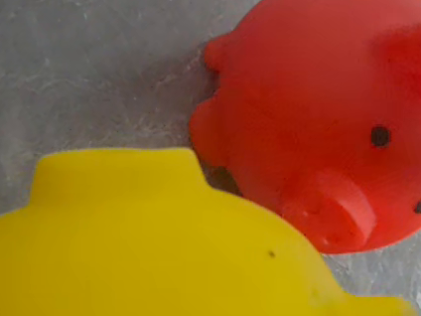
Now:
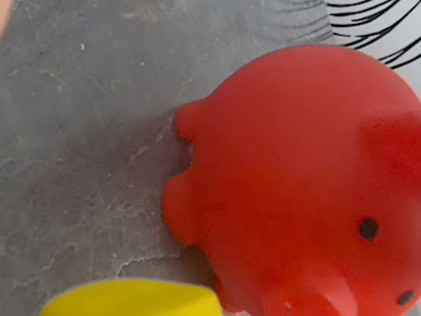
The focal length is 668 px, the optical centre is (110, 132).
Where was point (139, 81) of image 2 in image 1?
[167, 15]
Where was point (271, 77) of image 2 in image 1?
[291, 1]
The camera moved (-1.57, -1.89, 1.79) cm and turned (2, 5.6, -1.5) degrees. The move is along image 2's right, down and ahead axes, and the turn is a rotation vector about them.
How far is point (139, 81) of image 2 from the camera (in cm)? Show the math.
In image 1: (167, 15)
Lens distortion: small, but non-square pixels can throw off triangulation
Estimated depth ≈ 29.7 cm
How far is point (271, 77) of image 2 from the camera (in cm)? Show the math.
In image 1: (291, 1)
Lens distortion: small, but non-square pixels can throw off triangulation
Estimated depth ≈ 26.9 cm
